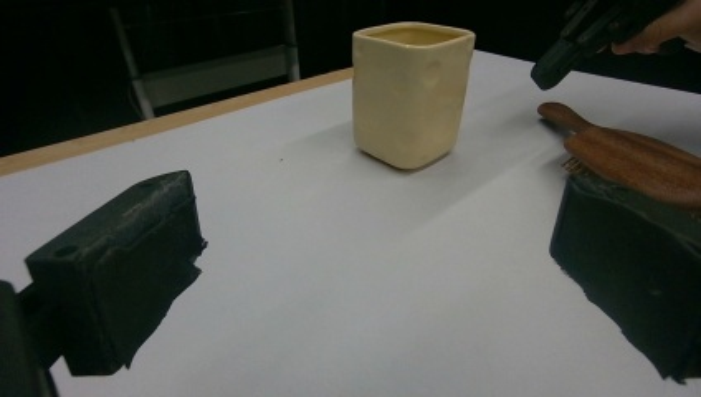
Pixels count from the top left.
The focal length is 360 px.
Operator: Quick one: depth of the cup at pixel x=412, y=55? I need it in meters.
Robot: The z-distance from the camera to the cup at pixel x=412, y=55 is 0.260 meters.
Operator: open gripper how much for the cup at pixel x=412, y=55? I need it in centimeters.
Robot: Edge to edge, the cup at pixel x=412, y=55 spans 9.8 centimeters.
